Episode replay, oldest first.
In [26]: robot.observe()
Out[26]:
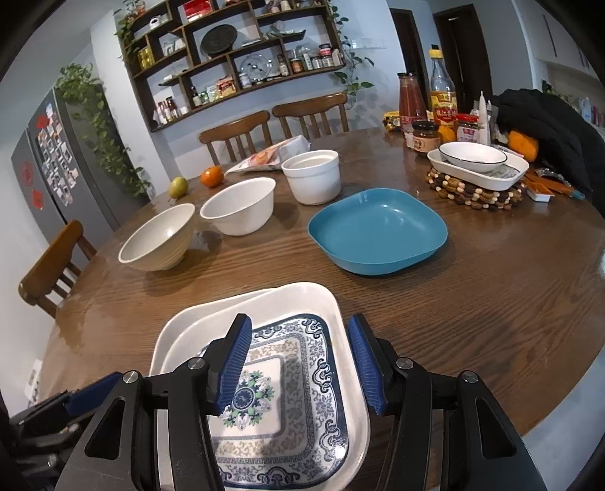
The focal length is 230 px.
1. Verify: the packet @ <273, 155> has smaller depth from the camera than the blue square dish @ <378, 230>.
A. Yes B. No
B.
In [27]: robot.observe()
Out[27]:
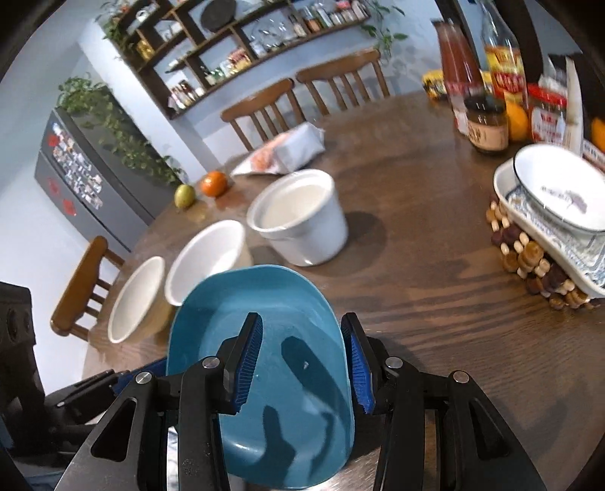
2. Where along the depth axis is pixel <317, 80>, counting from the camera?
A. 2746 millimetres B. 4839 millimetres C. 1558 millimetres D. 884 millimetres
D.
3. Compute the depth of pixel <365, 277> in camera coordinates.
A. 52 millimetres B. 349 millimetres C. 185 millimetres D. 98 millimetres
C.
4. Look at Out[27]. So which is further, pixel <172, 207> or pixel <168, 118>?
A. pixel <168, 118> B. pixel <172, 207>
A.
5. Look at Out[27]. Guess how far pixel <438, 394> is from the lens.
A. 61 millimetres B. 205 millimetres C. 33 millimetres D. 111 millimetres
A.
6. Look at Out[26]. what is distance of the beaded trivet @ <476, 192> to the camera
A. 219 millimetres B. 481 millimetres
A.
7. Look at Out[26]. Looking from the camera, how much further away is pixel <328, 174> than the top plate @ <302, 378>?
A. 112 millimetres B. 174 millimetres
B.
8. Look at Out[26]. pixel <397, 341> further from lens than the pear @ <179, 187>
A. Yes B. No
B.
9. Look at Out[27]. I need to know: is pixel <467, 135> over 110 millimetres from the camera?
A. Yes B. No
A.
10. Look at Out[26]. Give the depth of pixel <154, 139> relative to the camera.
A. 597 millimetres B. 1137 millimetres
B.
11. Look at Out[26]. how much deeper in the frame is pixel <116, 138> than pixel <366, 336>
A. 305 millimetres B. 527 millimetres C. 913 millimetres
C.
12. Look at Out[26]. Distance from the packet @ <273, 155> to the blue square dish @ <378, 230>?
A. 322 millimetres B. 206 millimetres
A.
